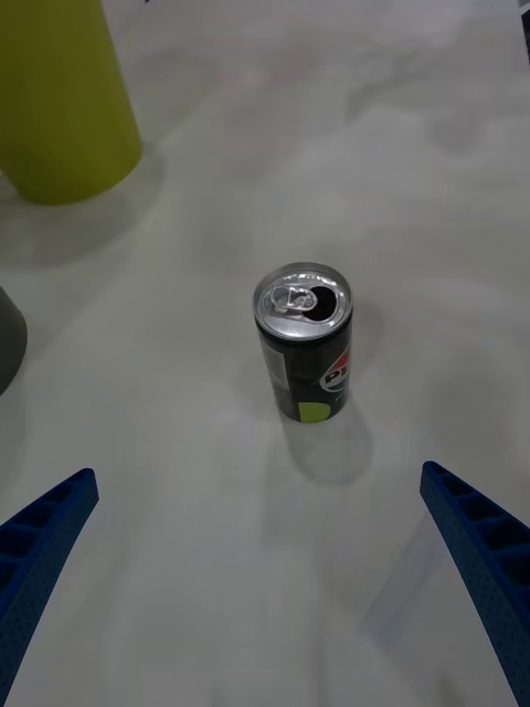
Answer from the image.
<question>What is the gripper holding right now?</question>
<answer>Nothing, its fingers are empty.</answer>
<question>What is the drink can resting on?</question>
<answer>The drink can is standing on a pale, whitish-grey surface.</answer>
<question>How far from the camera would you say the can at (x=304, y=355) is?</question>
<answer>Approx. 8.8 inches.</answer>
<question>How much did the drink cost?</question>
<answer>Can't tell from the photo.</answer>
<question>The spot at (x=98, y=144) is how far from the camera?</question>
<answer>Approx. 17.4 inches.</answer>
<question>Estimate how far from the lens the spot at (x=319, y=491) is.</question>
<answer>Approx. 10.6 inches.</answer>
